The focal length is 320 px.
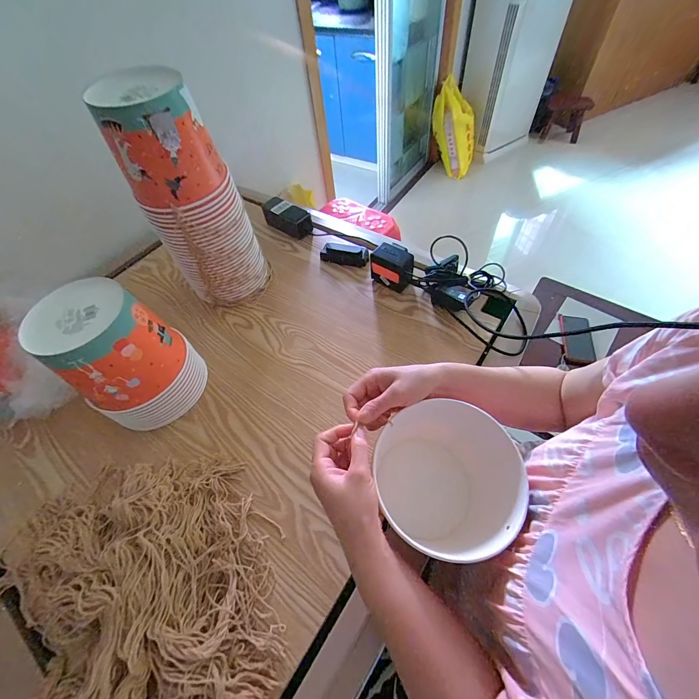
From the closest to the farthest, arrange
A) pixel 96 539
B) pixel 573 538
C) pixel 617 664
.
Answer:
pixel 617 664
pixel 573 538
pixel 96 539

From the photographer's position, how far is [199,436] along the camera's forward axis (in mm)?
527

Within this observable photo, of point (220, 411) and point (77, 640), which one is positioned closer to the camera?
point (77, 640)

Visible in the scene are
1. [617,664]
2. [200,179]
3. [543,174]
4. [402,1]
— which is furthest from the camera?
[543,174]

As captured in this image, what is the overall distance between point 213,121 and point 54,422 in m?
1.500

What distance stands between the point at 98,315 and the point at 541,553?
22.26 inches

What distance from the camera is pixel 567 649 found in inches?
8.67

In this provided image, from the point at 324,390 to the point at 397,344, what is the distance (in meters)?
0.159

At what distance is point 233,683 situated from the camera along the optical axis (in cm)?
34.0

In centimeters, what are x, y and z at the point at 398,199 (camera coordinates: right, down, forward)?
(35.5, -108.3, 233.2)

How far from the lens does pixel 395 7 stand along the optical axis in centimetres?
183.3

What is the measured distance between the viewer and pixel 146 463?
0.498m

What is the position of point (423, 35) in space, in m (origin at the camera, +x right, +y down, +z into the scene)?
(0.431, -1.833, 1.891)

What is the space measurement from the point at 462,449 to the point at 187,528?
0.389m

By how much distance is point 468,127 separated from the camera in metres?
2.145

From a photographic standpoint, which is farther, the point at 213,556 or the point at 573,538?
the point at 213,556

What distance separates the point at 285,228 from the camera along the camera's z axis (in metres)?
0.805

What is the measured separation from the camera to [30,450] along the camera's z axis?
53.3 cm

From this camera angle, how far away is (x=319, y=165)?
1497 mm

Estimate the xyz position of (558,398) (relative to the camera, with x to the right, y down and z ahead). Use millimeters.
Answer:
(265, 62, 410)

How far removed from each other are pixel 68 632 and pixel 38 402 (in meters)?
0.351

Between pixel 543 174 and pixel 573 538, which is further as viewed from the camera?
pixel 543 174

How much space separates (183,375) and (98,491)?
20.0 cm
